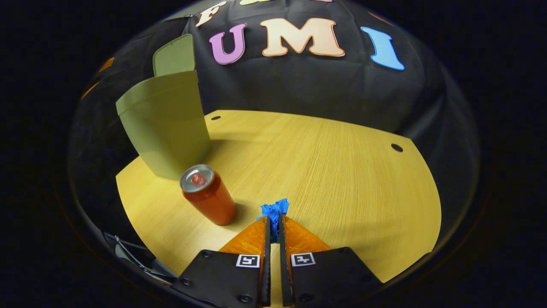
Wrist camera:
Let me know whether pixel (240, 164) is farther from the camera than 17 cm. True or false?
true
Let me know whether pixel (177, 161) is farther from the camera than 10 cm. True or false?
true
Let me know whether pixel (358, 150) is farther from the camera than 20 cm. True or false?
true
Let me know whether pixel (293, 67) is farther from the camera than 30 cm. True or false?
true
Let me know whether pixel (197, 130) is farther from the camera than 80 cm. True or false?
false
Let me know whether pixel (342, 71) is farther from the camera than 63 cm. True or false?
false
Is pixel (283, 83) less than 36 cm away from where the picture was taken? True or false?
false
